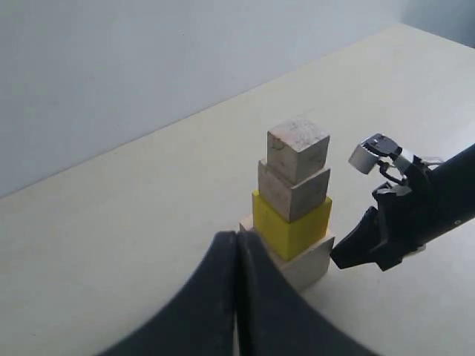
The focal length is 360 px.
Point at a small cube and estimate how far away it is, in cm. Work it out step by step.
Position in the image: (297, 144)
Opposite edges: (272, 128), (321, 168)
Apparent size = sqrt((321 - 272)^2 + (168 - 128)^2) = 63 px
Real size ≈ 5.8 cm
Depth = focal length * real size / apparent size = 360 * 5.8 / 63 = 33.1 cm
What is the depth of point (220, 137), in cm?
68.3
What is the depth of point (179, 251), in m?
0.507
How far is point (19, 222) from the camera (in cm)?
56.1
